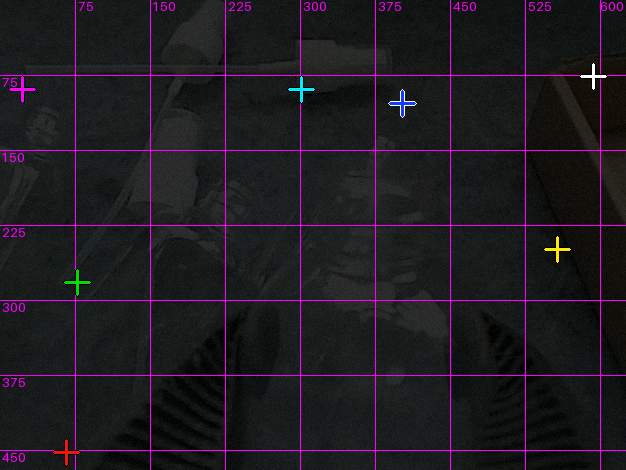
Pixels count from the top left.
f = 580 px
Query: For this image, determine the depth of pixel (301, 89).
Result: Approximately 24.9 centimetres
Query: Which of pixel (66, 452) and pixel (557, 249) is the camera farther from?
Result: Pixel (557, 249)
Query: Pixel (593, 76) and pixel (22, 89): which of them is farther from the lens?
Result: Pixel (22, 89)
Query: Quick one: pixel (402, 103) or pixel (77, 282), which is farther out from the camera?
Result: Pixel (402, 103)
